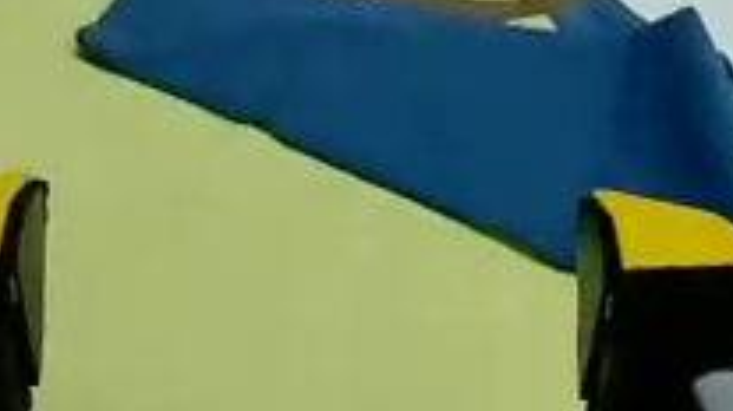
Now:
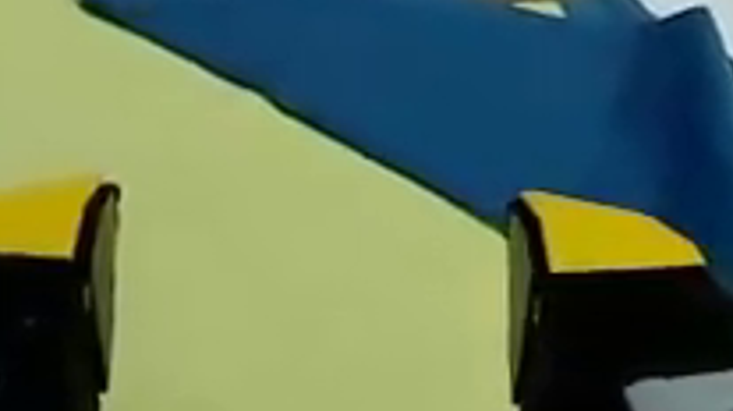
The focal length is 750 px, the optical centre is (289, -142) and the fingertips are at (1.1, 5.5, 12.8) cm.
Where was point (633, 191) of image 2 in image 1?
[678, 190]
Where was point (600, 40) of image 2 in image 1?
[592, 50]
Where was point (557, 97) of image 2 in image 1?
[555, 109]
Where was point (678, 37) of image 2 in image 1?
[668, 40]
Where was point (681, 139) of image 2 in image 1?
[680, 140]
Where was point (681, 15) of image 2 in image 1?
[670, 18]
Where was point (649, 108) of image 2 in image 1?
[646, 112]
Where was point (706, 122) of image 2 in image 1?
[703, 121]
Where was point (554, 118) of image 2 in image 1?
[553, 130]
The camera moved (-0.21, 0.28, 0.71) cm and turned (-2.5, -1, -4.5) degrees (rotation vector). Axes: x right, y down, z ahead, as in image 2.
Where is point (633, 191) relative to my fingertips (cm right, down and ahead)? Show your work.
In image 1: (678, 190)
Lens distortion: too large to triangulate
Estimated depth: about 22.3 cm
Right of the camera: about 12.0 cm
Down from the camera: about 11.6 cm
From the fingertips = (right, down, depth) - fingertips = (12.0, 11.6, 22.3) - (1.1, 5.5, 12.8) = (10.9, 6.1, 9.5) cm
Would closing now pinch that exact spot? no
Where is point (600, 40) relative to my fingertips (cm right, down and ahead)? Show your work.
In image 1: (592, 50)
Lens distortion: too large to triangulate
Estimated depth: about 29.9 cm
Right of the camera: about 13.5 cm
Down from the camera: about 7.9 cm
From the fingertips = (right, down, depth) - fingertips = (13.5, 7.9, 29.9) - (1.1, 5.5, 12.8) = (12.4, 2.4, 17.1) cm
Would closing now pinch that exact spot? no
